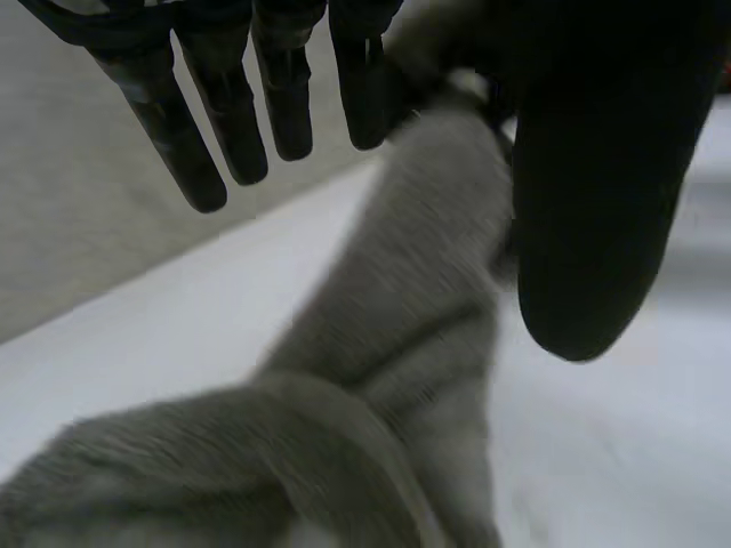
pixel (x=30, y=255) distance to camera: 23.8 in.
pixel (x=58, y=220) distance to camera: 24.3 in.
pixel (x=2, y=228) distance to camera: 22.9 in.
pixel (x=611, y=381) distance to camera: 12.9 in.
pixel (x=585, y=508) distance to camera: 10.4 in.
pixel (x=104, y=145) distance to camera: 25.1 in.
